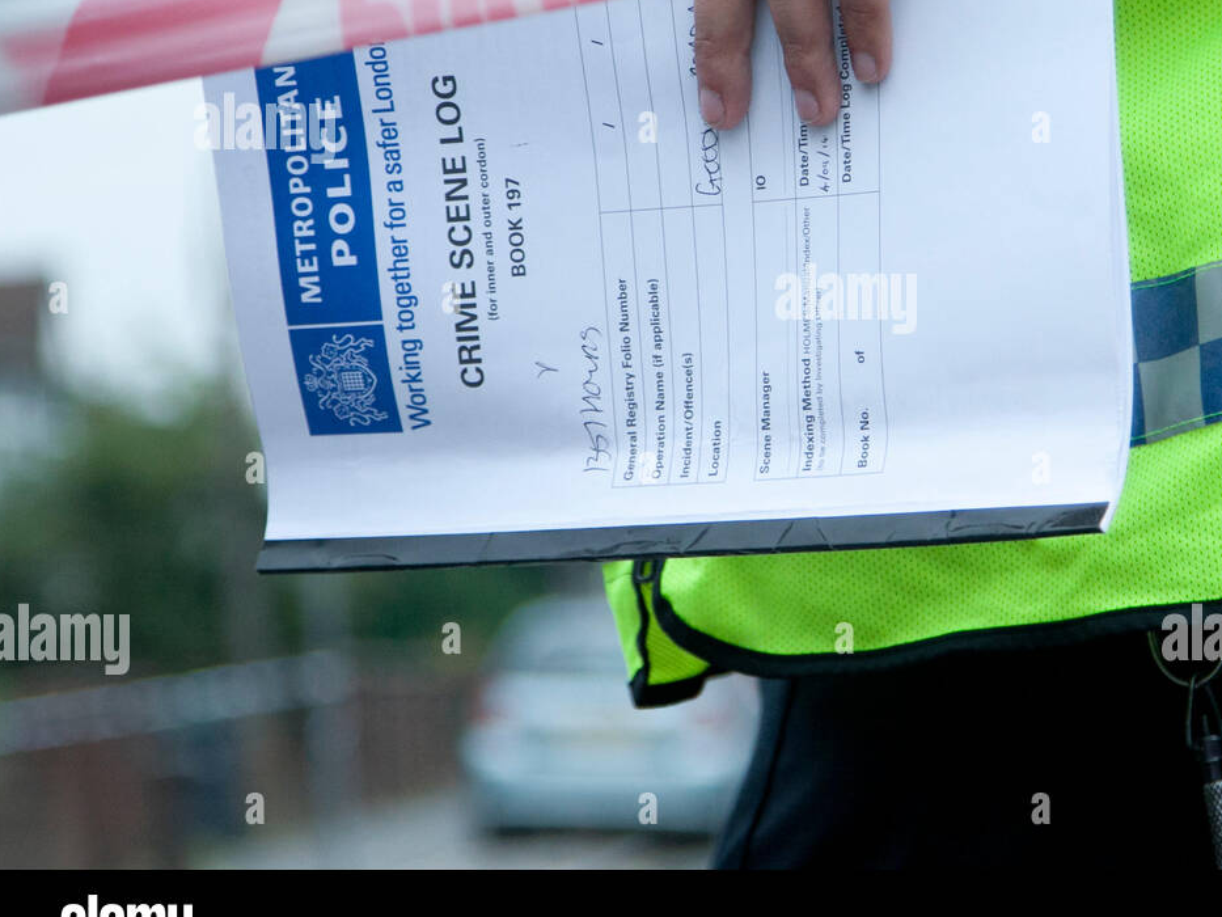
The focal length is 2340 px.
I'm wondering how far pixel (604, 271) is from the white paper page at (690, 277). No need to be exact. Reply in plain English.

From the white paper page at (690, 277) to pixel (604, 271) it is 1in.

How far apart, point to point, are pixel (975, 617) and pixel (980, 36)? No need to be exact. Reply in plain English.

Pixel (975, 617) and pixel (980, 36) sit about 8in from each other.

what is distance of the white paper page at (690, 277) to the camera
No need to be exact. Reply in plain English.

The distance from the camera to the white paper page at (690, 277) is 30in.

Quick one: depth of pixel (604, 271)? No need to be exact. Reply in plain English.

Along the camera's viewing axis, pixel (604, 271) is 31in out.

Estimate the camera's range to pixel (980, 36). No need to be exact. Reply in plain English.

The z-distance from the camera to pixel (980, 36) is 30in.

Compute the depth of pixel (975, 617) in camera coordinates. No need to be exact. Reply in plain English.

The picture puts pixel (975, 617) at a depth of 32in.

